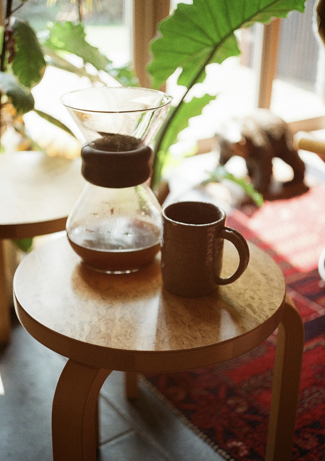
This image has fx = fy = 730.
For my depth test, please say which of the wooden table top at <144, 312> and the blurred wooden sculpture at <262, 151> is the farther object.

blurred wooden sculpture

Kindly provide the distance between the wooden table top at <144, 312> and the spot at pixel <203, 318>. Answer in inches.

2.9

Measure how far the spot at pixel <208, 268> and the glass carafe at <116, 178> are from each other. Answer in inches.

6.6

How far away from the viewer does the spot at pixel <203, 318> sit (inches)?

35.1

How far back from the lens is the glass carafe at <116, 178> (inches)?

37.0

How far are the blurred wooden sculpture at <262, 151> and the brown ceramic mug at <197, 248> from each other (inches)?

53.2

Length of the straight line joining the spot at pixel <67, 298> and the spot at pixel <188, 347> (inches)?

7.1

